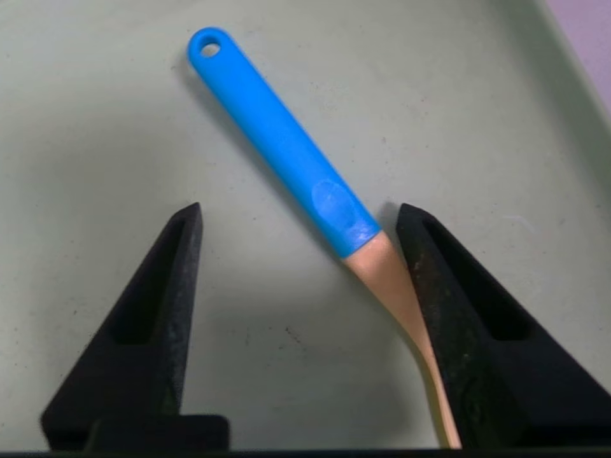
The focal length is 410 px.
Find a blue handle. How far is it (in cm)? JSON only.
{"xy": [345, 221], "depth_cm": 11.7}
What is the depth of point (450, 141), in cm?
12.8
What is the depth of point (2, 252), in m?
0.14
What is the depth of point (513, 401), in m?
0.07
